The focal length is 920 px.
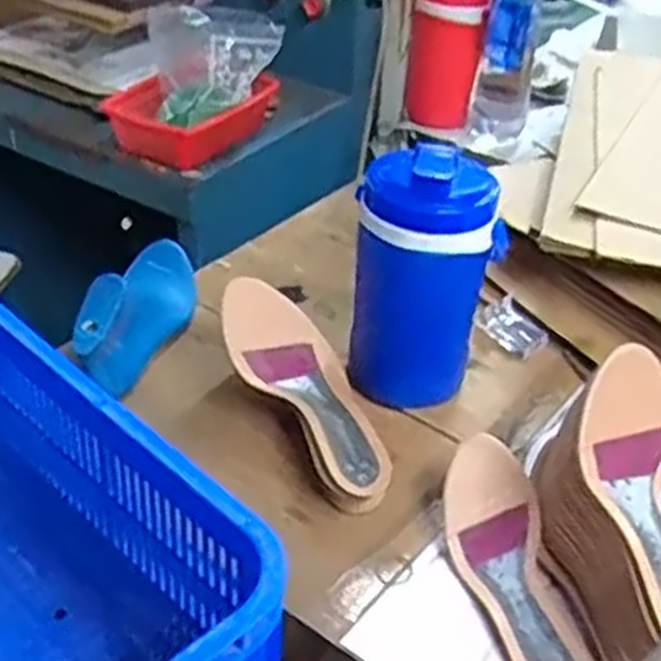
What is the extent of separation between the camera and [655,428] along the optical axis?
0.71m

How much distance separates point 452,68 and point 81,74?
22.50 inches

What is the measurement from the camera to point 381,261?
0.86 meters

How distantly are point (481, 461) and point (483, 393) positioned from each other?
0.19 meters

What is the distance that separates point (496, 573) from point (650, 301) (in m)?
0.39

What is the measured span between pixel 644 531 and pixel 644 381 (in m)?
0.12

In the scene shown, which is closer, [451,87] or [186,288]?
[186,288]

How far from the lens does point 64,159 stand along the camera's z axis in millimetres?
1294

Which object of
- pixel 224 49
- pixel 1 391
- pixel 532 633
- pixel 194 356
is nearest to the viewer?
pixel 532 633

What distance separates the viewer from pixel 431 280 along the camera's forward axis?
86.1cm

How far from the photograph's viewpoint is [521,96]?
1.41m

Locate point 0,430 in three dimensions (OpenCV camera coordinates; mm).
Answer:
(-311, 95, 879)

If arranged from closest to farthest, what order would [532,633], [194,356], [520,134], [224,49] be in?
[532,633]
[194,356]
[224,49]
[520,134]

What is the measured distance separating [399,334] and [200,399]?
212 mm

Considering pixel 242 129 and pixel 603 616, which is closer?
pixel 603 616

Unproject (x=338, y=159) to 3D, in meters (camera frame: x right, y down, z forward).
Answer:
(0.014, -0.289, 1.554)

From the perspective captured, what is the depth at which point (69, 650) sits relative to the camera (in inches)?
34.79

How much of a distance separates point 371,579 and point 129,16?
94.8 cm

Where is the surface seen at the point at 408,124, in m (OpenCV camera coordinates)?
(0.125, -0.330, 1.474)

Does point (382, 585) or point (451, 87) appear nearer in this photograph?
point (382, 585)

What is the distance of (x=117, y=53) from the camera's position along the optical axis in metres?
1.42

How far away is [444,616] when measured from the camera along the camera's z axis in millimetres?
725

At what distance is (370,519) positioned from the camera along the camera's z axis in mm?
800
